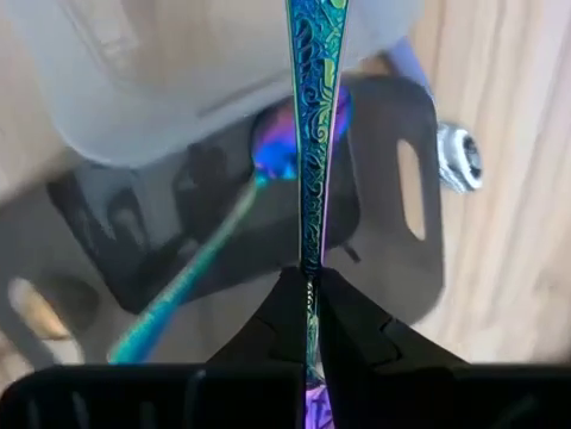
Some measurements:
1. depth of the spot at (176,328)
About 27.0 centimeters
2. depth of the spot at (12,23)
About 17.4 centimeters
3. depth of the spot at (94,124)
About 20.3 centimeters
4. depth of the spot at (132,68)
About 19.6 centimeters
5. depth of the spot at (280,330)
About 6.9 centimeters
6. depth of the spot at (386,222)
About 28.9 centimeters
